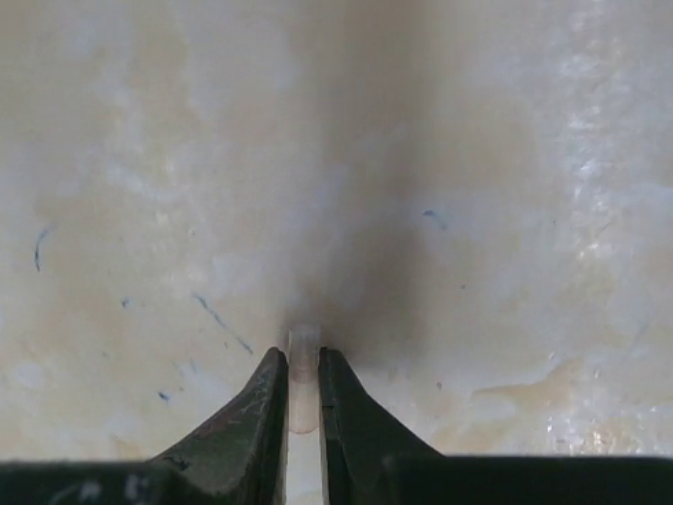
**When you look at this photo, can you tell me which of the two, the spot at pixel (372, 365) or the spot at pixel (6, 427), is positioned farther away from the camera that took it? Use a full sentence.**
In this photo, of the spot at pixel (372, 365) and the spot at pixel (6, 427), the more distant one is the spot at pixel (6, 427).

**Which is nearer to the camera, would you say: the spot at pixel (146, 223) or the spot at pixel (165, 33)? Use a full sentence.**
Weighing the spot at pixel (146, 223) against the spot at pixel (165, 33) for camera distance, the nearer is the spot at pixel (165, 33).

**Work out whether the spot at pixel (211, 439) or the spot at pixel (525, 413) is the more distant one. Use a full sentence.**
Of the spot at pixel (211, 439) and the spot at pixel (525, 413), the more remote from the camera is the spot at pixel (525, 413).

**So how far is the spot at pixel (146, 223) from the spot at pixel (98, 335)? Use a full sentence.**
The 3D distance between the spot at pixel (146, 223) and the spot at pixel (98, 335) comes to 4.6 centimeters.

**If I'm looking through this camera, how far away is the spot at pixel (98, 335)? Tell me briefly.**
The spot at pixel (98, 335) sits 16.1 centimeters from the camera.

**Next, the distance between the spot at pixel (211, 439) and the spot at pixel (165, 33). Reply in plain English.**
Straight-line distance, the spot at pixel (211, 439) to the spot at pixel (165, 33): 8.5 centimeters.

